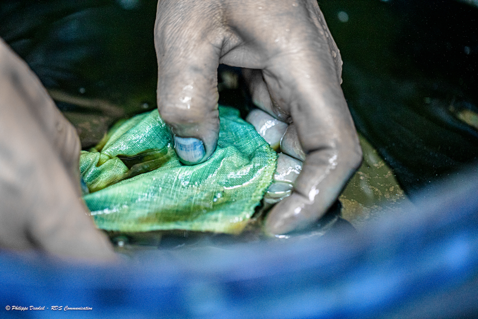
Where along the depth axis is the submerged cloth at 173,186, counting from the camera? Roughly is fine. 26 centimeters
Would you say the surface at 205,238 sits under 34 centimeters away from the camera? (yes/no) yes
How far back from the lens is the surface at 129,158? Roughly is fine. 31 centimeters
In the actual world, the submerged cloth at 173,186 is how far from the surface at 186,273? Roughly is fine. 9 centimeters
